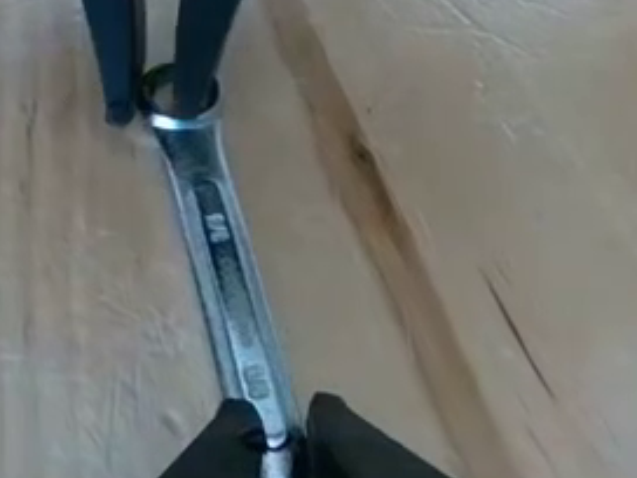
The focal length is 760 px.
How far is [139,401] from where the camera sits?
0.08 m

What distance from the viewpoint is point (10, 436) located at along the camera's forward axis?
7.7cm

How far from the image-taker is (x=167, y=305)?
0.287 feet

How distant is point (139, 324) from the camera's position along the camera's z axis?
0.09m

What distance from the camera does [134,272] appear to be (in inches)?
3.51

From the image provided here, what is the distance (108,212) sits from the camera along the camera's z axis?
93mm

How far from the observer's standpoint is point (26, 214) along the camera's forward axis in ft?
0.30

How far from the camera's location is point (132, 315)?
0.09 m

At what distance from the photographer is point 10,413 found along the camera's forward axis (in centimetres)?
7.8
